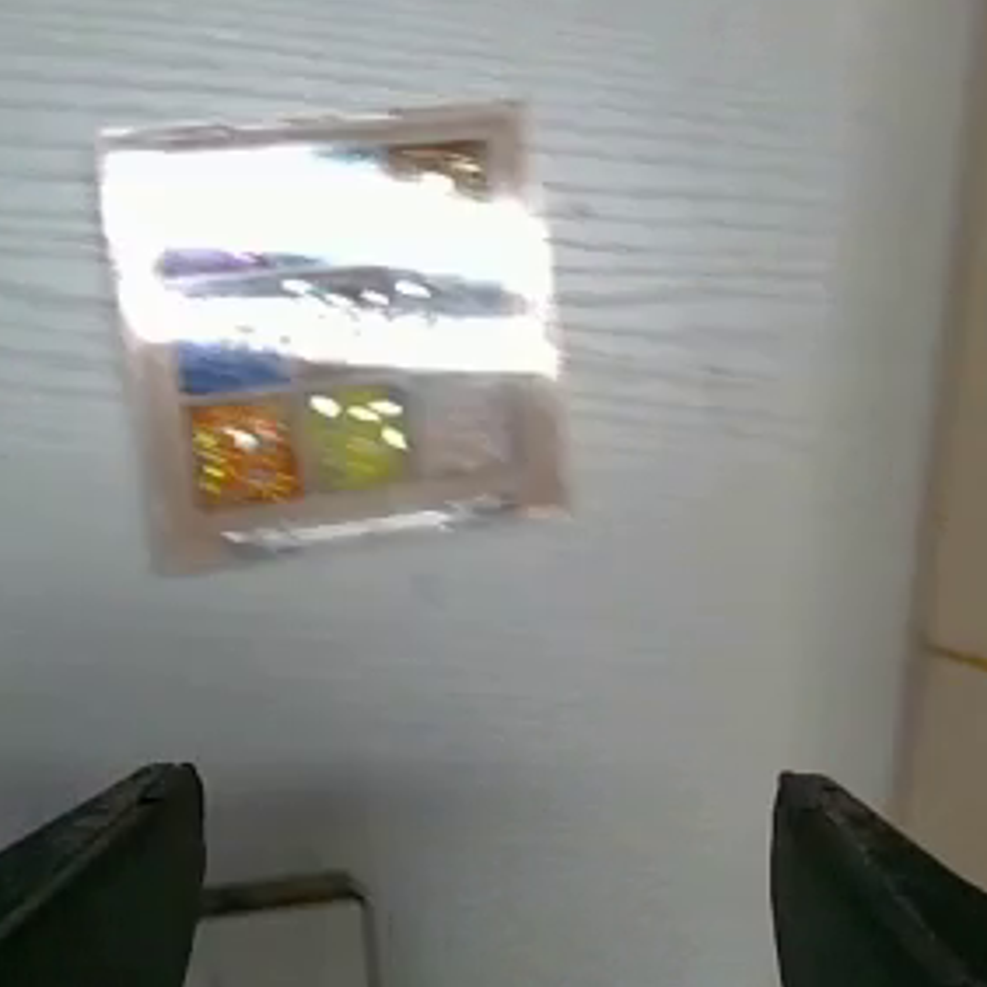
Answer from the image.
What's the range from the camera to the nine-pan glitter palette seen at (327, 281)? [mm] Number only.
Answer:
235
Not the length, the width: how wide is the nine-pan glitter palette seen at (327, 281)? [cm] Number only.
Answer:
7.4
